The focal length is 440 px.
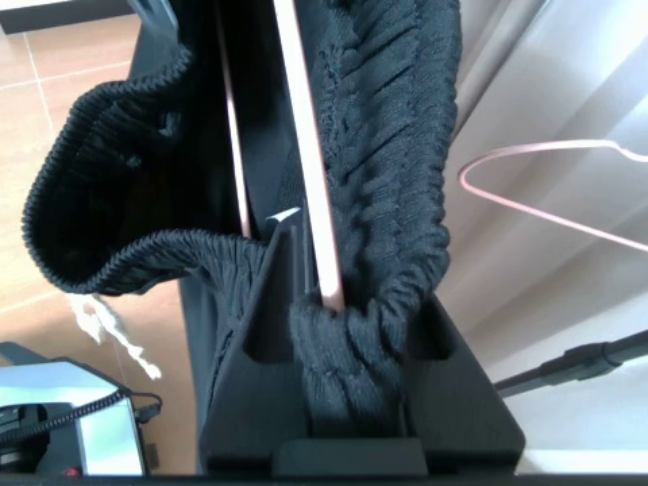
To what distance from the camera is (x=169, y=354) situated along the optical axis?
1.17m

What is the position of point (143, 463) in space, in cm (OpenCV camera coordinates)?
(-34.8, 42.8, 83.0)

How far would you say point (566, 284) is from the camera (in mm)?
865

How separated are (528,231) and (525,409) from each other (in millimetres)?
500

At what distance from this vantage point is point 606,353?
18.53 inches

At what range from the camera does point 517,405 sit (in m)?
1.14

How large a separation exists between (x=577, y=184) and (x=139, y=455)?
940 mm

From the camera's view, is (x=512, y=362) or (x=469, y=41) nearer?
(x=469, y=41)

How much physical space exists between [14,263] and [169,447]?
2.142 feet

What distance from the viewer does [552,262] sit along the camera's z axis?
0.91m

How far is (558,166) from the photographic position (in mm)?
779

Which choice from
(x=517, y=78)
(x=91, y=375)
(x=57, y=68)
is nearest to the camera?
(x=517, y=78)

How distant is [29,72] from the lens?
144.5 centimetres

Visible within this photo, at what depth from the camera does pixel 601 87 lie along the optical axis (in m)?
0.69

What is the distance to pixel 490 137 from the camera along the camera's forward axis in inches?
34.16

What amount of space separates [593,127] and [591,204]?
0.14 metres

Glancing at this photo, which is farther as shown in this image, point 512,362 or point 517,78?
point 512,362

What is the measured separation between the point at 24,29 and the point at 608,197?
6.118 feet

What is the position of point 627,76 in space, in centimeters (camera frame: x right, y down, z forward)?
(43.1, -23.8, 64.5)

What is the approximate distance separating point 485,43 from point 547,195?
288mm

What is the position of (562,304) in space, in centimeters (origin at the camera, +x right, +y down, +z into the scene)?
(45.7, 11.8, 86.7)

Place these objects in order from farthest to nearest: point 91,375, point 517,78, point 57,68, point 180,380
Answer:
point 57,68 > point 180,380 > point 91,375 > point 517,78

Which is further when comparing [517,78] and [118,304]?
[118,304]
